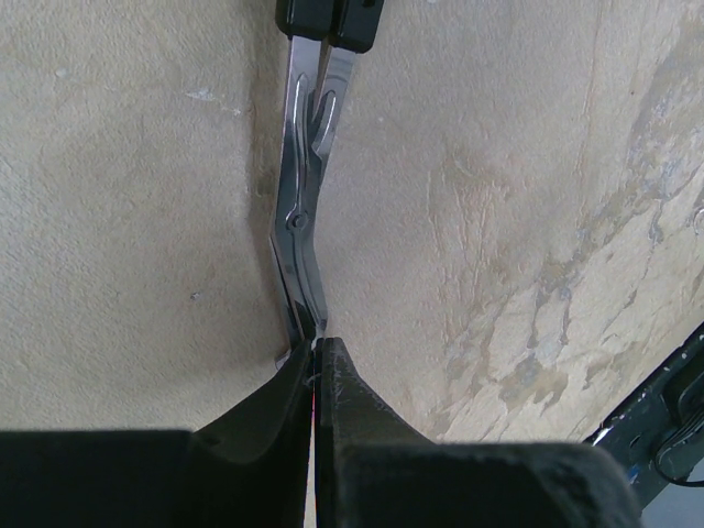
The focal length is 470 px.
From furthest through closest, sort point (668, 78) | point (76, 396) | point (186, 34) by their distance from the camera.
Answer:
point (668, 78) > point (76, 396) > point (186, 34)

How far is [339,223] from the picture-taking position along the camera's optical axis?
141 millimetres

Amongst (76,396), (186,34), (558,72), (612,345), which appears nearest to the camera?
(186,34)

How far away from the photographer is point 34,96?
0.10 meters

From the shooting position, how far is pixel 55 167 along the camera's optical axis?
0.339 ft

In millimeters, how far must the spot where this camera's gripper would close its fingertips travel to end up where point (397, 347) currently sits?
35

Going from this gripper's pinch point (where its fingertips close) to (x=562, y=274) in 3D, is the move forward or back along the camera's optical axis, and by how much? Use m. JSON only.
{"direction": "forward", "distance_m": 0.050}

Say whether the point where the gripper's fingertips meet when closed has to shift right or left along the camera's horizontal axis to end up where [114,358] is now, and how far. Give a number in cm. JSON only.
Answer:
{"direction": "left", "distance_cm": 5.5}

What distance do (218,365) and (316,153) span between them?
0.227ft

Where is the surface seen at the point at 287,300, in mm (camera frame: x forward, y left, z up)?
(141, 19, -11)

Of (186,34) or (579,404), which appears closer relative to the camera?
(186,34)

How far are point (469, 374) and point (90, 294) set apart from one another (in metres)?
0.14

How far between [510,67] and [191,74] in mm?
95

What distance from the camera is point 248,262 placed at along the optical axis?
13.3cm

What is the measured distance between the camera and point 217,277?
0.429ft

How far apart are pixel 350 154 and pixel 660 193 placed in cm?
15.2

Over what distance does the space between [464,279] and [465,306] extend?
12 mm

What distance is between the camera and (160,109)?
0.11 m

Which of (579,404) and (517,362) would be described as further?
(579,404)

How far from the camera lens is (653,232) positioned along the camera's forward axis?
0.21 metres

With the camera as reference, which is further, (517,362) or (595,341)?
(595,341)

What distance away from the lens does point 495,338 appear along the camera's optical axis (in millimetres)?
194

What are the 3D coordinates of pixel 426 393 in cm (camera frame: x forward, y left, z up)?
(18.9, -3.0, -5.2)

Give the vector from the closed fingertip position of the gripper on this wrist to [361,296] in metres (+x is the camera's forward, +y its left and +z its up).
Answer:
(0.007, -0.012, 0.016)

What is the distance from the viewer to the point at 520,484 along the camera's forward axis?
0.03 metres

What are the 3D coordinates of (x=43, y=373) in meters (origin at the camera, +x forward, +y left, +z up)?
(0.120, 0.080, -0.028)

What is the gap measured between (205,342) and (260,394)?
0.146 feet
